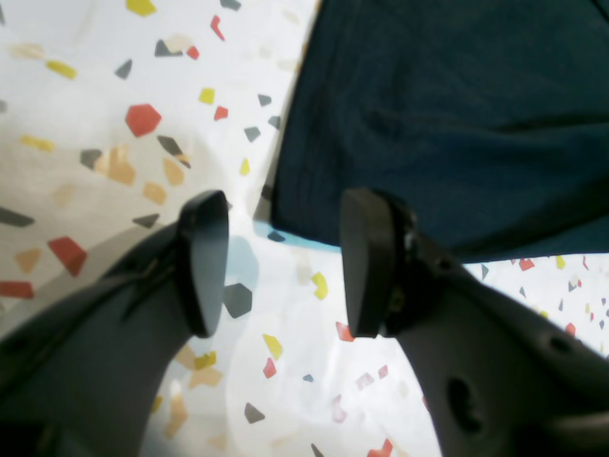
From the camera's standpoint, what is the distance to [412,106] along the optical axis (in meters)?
0.21

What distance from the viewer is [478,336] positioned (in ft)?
0.22

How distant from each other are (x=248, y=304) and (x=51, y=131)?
0.332ft

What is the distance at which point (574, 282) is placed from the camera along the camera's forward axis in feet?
0.89

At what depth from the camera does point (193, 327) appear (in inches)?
3.76

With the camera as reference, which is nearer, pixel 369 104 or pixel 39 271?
pixel 39 271

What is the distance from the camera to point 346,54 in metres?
0.19

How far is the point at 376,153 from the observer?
19.2 centimetres

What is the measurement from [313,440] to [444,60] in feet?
0.77

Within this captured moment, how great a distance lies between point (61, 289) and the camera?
0.389 feet

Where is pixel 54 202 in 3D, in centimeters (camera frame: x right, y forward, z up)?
(-9.1, 12.1, 0.9)

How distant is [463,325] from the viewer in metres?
0.07

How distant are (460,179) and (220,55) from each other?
15.9cm

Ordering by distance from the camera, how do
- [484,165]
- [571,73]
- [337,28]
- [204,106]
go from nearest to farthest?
[204,106], [337,28], [484,165], [571,73]

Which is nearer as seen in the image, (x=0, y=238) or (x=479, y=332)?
(x=479, y=332)

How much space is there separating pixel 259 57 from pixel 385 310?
13.7 cm

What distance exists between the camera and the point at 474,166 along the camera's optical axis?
0.23m

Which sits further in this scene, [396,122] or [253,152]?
[396,122]

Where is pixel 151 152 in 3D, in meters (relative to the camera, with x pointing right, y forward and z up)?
(-0.063, 0.139, 0.031)

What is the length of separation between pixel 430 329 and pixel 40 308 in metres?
0.12

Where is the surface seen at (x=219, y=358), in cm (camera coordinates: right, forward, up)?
(-3.5, 14.1, -5.4)

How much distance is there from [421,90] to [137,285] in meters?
0.20

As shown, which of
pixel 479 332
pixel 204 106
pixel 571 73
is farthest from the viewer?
pixel 571 73
